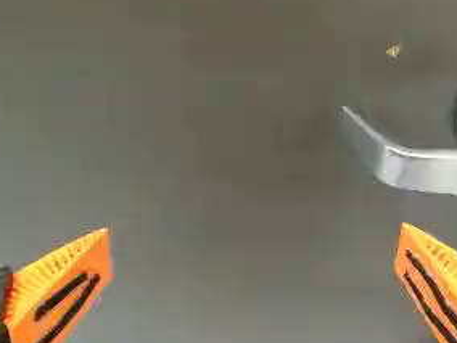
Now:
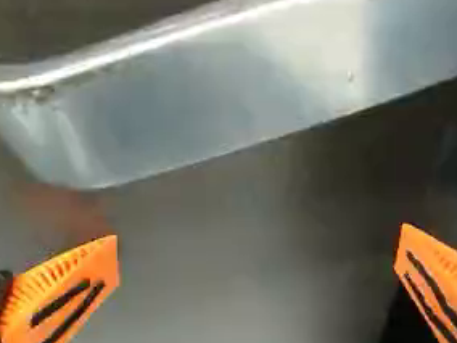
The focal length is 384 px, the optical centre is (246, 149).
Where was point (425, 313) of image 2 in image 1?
on the gripper
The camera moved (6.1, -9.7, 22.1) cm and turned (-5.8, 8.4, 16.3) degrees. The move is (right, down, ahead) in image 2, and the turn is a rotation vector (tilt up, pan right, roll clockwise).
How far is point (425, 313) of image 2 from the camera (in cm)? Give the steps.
In image 1: it moves with the camera, so can't triangulate
Estimated depth ≈ 15.4 cm
